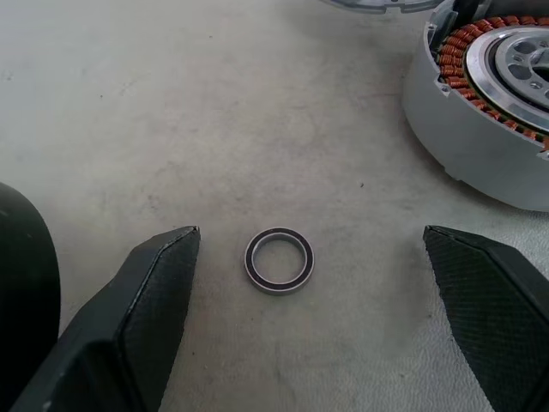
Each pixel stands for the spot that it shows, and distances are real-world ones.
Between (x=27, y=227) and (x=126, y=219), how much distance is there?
3.4 centimetres

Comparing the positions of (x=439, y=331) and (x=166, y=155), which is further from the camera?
(x=166, y=155)

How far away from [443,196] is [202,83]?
0.10m

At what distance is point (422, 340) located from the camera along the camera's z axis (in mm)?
90

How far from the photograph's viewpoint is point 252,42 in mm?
157

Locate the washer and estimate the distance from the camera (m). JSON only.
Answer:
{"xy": [279, 261], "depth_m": 0.101}

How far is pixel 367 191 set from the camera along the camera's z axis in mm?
114

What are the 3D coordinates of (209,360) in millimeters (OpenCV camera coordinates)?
(-16, 39, 87)

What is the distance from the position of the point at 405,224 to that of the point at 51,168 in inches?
4.81

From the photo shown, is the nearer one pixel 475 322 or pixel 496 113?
pixel 475 322

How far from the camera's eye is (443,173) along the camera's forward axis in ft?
0.39

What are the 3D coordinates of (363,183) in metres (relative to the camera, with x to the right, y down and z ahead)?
(0.031, -0.009, 0.116)

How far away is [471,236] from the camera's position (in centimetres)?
8.3

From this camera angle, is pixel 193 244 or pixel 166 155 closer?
pixel 193 244

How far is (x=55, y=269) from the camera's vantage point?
80 mm

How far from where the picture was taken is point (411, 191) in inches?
4.49

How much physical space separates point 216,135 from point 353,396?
95mm

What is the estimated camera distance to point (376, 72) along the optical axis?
14.6 cm
